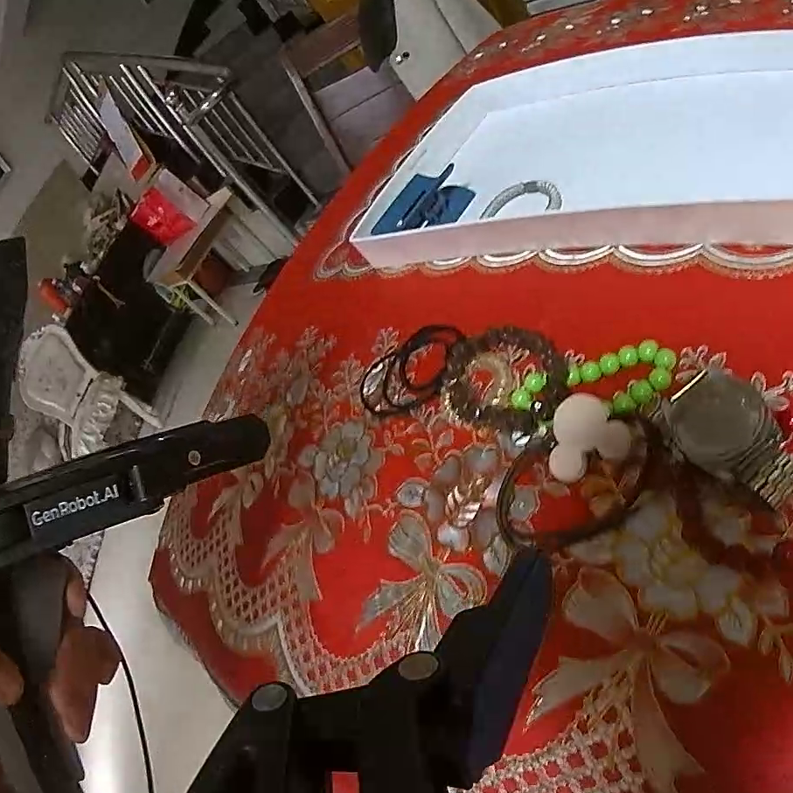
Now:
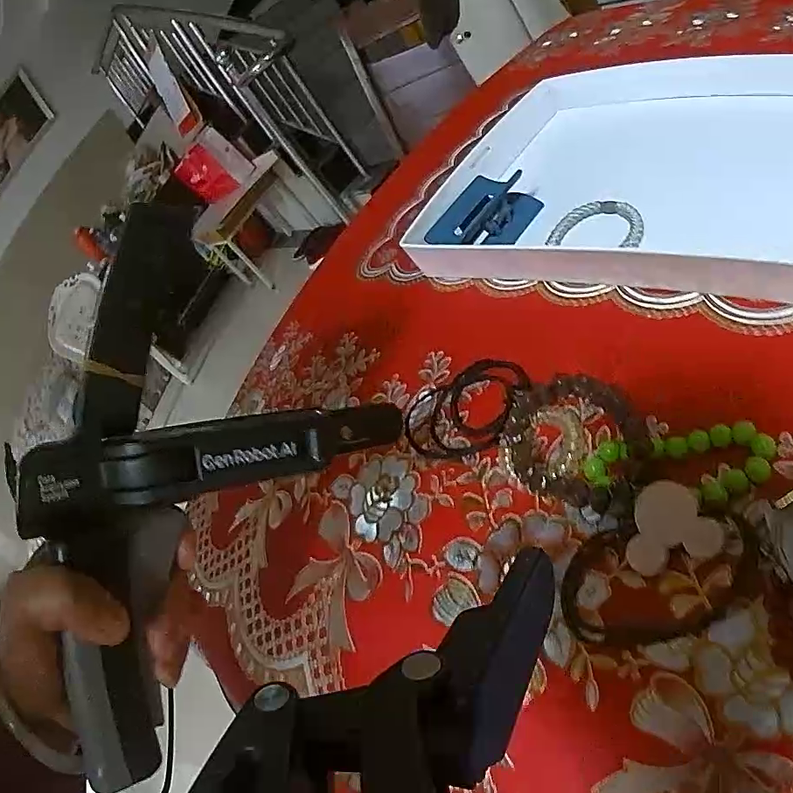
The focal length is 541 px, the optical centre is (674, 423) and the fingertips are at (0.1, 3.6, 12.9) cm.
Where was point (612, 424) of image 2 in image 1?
[536, 362]
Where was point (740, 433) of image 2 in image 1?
[645, 352]
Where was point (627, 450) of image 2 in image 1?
[549, 380]
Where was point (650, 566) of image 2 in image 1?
[571, 473]
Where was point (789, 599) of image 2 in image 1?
[694, 484]
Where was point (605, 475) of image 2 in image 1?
[530, 402]
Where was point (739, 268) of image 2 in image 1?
[641, 216]
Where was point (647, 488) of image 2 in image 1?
[562, 402]
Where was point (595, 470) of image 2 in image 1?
[522, 400]
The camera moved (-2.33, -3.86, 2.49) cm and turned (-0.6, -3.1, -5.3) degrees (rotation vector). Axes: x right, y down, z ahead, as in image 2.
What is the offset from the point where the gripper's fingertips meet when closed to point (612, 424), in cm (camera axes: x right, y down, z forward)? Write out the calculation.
In image 1: (536, 362)
Lens distortion: small
Without the rotation = (536, 362) rotated by (0.6, 3.1, 5.3) degrees = (573, 346)
Disparity in y = 346 − 424 = -78 px
Pixels from centre = 346 − 423 = -77 px
Depth = (focal length × move down − pixels from centre × move ahead) ÷ disparity = (541 × (-3.86) − (-77) × 2.49) ÷ (-78) = (-2088.26 − (-191.73)) ÷ (-78) = -1896.53 ÷ (-78) = 24.3 cm
Right of the camera = (x − centre x) × depth ÷ focal length = (612 − 674) × 24.3 ÷ 541 = -2.8 cm
Down from the camera = (y − centre y) × depth ÷ focal length = (424 − 423) × 24.3 ÷ 541 = 0.0 cm
Offset = (right, down, depth) − fingertips = (-2.8, 0.0, 24.3) − (0.1, 3.6, 12.9) = (-2.9, -3.6, 11.4) cm
Between the fingers? no
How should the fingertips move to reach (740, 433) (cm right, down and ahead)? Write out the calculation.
In image 1: (645, 352)
Lens distortion: small
Without the rotation = (645, 352) rotated by (0.6, 3.1, 5.3) degrees = (681, 345)
Disparity in y = 345 − 433 = -88 px
Pixels from centre = 345 − 423 = -78 px
Depth = (focal length × move down − pixels from centre × move ahead) ÷ disparity = (541 × (-3.86) − (-78) × 2.49) ÷ (-88) = (-2088.26 − (-194.22)) ÷ (-88) = -1894.04 ÷ (-88) = 21.5 cm
Right of the camera = (x − centre x) × depth ÷ focal length = (740 − 674) × 21.5 ÷ 541 = 2.6 cm
Down from the camera = (y − centre y) × depth ÷ focal length = (433 − 423) × 21.5 ÷ 541 = 0.4 cm
Offset = (right, down, depth) − fingertips = (2.6, 0.4, 21.5) − (0.1, 3.6, 12.9) = (2.5, -3.2, 8.6) cm
Between the fingers? no
